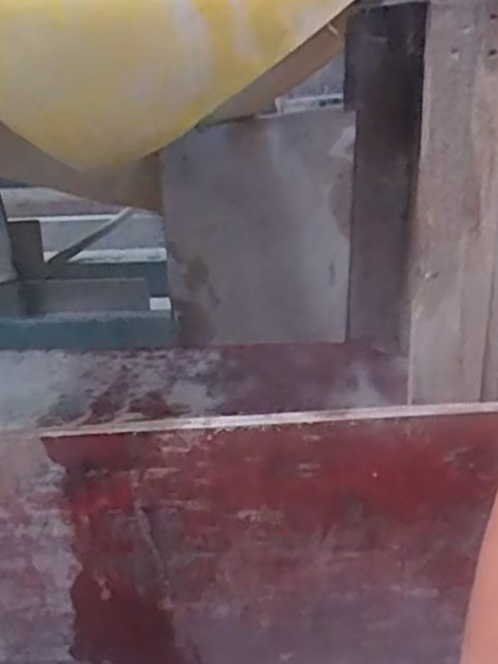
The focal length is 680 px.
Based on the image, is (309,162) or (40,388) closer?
(40,388)

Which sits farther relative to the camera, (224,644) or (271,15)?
(224,644)

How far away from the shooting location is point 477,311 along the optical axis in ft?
2.08

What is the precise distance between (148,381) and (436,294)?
1.371 ft

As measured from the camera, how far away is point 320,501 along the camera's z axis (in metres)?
0.62

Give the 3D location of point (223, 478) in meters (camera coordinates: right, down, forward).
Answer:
(-0.023, 0.130, 0.607)

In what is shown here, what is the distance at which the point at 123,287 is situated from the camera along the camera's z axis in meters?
1.46

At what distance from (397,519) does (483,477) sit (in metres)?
0.08

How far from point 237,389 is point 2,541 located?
0.35 m

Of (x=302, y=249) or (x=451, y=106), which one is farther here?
(x=302, y=249)

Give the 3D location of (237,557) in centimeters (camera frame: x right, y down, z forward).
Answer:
(-1.1, 21.0, 63.9)

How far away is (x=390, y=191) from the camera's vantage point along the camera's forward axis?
2.870ft

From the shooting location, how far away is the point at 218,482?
0.61 meters

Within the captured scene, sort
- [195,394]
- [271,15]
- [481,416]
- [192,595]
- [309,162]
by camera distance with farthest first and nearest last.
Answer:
[309,162]
[195,394]
[192,595]
[481,416]
[271,15]

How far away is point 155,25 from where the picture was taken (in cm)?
52.9

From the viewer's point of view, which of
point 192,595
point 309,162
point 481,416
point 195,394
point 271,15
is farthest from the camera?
point 309,162

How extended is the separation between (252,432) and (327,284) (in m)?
0.58

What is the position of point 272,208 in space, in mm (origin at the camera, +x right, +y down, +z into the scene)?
(35, -187, 1035)

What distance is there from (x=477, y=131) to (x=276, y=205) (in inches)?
19.38

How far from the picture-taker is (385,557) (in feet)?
2.13

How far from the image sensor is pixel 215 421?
0.59m

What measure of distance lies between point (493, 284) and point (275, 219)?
47.9cm

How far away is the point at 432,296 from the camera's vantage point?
0.63 m
